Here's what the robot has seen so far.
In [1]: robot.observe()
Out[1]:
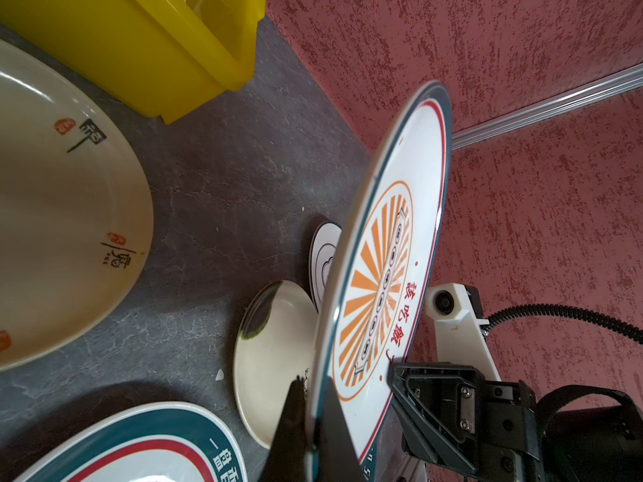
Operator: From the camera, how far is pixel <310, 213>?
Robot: 42.7 cm
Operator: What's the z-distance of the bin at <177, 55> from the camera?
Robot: 15.9 cm
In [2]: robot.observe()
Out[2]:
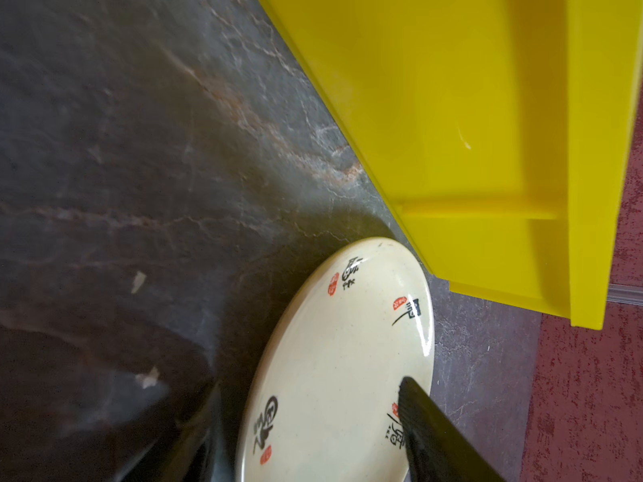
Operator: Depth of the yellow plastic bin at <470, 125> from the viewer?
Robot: 10.1 cm
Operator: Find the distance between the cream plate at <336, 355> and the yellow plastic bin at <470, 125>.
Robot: 11.4 cm
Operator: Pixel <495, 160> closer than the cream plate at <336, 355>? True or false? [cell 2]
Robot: True
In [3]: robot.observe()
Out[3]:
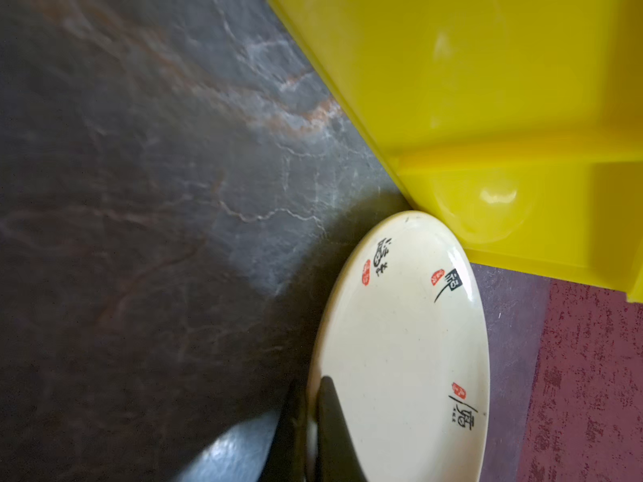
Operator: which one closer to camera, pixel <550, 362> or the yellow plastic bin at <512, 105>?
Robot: The yellow plastic bin at <512, 105>
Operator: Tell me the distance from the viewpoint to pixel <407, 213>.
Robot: 12.3 cm
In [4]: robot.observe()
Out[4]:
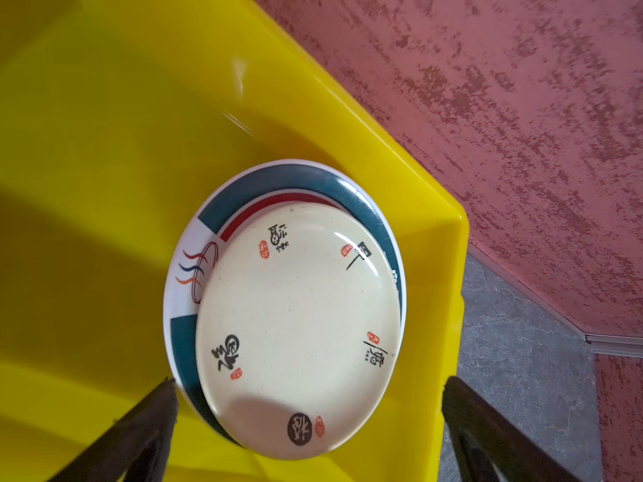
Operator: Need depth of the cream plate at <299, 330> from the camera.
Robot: 18.3 cm
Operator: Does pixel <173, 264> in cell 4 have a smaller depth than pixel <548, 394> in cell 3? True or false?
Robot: True
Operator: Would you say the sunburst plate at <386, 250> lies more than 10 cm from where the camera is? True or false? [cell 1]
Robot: True
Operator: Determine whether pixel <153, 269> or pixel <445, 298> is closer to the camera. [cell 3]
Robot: Pixel <153, 269>
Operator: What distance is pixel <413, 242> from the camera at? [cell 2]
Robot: 19.6 cm
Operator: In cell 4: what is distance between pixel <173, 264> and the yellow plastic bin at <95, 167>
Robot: 10.3 cm
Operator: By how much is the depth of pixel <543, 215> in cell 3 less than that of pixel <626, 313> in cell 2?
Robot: 59.5 cm
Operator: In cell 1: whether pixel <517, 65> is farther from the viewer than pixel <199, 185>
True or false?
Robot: True
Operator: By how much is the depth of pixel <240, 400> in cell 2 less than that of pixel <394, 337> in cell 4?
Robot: 9.0 cm
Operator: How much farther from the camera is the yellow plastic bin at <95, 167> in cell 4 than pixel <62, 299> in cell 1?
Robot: 4.0 cm
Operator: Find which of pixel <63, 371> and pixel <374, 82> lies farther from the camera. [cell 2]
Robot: Pixel <374, 82>
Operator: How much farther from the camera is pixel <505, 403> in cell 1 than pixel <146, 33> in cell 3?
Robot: 14.0 cm
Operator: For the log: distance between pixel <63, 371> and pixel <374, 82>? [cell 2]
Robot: 13.2 cm
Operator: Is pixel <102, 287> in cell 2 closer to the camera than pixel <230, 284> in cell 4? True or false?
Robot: True
